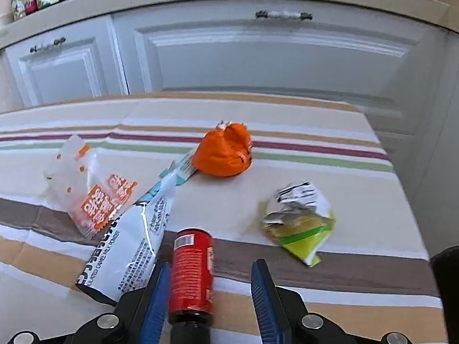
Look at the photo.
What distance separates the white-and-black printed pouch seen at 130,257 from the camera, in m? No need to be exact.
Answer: 0.14 metres
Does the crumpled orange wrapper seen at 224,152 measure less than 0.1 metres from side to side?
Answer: yes
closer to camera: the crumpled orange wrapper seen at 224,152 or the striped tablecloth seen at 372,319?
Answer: the striped tablecloth
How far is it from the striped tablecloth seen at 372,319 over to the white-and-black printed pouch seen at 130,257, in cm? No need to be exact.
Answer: 14 centimetres
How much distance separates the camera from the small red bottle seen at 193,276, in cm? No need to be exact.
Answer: 14 centimetres
